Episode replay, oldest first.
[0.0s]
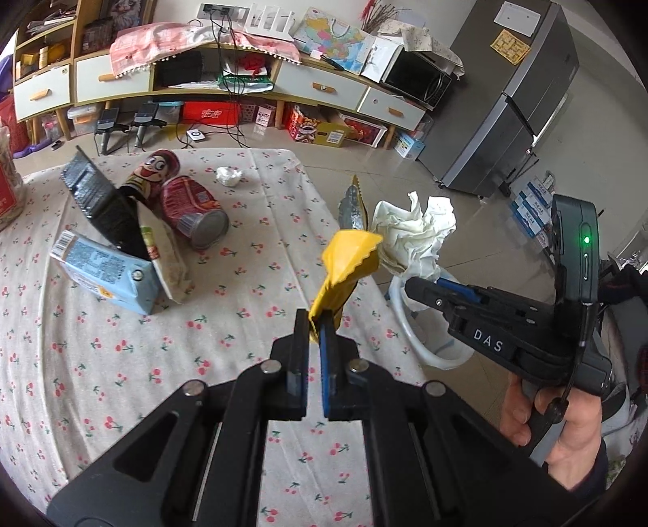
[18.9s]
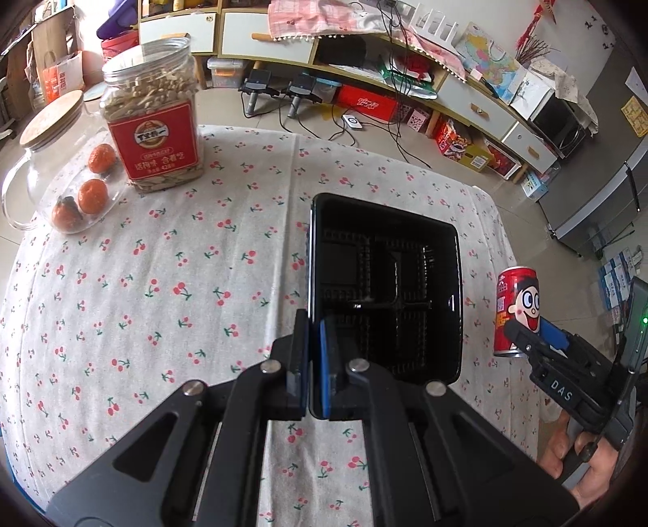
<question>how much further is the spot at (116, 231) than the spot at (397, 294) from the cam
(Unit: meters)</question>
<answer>0.045</answer>
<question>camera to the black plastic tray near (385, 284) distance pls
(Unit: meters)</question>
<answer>0.148</answer>
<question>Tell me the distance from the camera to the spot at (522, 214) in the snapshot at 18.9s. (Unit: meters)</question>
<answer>1.028</answer>
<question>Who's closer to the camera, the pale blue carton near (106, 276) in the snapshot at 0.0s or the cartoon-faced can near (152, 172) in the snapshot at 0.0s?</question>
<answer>pale blue carton</answer>
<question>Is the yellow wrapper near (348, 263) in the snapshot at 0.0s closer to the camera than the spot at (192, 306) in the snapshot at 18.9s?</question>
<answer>yes</answer>
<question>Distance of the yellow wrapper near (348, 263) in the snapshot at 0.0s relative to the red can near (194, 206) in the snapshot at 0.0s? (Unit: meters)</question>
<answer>0.202</answer>
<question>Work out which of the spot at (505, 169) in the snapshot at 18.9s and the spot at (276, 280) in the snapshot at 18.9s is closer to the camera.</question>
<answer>spot at (276, 280) in the snapshot at 18.9s</answer>
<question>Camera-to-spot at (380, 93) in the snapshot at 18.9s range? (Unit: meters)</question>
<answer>0.903</answer>
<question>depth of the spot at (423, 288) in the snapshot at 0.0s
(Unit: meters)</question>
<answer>0.171</answer>
